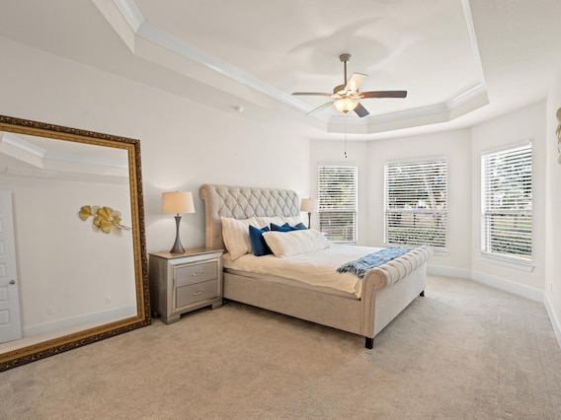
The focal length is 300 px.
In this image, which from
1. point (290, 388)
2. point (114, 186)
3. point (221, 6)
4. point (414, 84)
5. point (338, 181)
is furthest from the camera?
point (338, 181)

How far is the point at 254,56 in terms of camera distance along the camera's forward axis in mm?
3453

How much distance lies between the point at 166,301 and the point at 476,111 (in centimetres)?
502

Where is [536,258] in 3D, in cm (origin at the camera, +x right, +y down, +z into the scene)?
(355, 68, 413)

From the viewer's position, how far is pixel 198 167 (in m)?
4.24

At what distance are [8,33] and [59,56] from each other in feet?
1.36

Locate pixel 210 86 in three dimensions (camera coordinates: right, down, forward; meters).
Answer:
(-0.84, -1.49, 3.65)

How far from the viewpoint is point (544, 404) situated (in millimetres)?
1951

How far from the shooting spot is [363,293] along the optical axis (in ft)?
9.12

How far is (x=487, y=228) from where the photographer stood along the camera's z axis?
197 inches

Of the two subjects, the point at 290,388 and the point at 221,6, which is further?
the point at 221,6

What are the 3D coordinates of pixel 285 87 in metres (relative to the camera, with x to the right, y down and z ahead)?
(0.08, -1.76, 4.30)

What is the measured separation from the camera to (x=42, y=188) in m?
2.73

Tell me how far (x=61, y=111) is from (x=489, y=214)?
6.02m

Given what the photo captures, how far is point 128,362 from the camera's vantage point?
2.52 m

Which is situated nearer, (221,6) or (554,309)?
(221,6)

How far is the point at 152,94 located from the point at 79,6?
1.50 m

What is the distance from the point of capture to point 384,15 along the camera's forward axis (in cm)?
269

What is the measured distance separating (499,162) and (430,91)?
1643 millimetres

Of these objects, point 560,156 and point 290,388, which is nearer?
point 290,388

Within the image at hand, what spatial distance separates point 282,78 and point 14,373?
4020 millimetres

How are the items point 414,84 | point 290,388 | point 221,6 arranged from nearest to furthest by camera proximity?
point 290,388 → point 221,6 → point 414,84

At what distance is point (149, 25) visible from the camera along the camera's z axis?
2.92m
